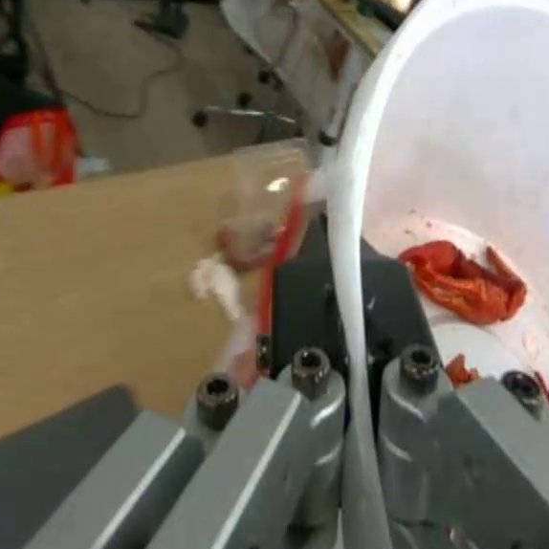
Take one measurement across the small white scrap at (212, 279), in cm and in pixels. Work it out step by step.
Real span ≈ 7.1 cm
Edges: (194, 268), (239, 296)
Apparent span = √((239 - 194)² + (296 - 268)²) = 53 px
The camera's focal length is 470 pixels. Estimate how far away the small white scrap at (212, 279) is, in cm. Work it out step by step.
Distance = focal length × real span / apparent span = 470 × 7.1 / 53 = 63.0 cm
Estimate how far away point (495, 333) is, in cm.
21.3
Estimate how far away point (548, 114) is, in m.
0.202
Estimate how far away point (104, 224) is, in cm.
66.5
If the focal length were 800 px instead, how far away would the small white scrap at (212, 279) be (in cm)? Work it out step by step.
Distance = focal length × real span / apparent span = 800 × 7.1 / 53 = 107.2 cm
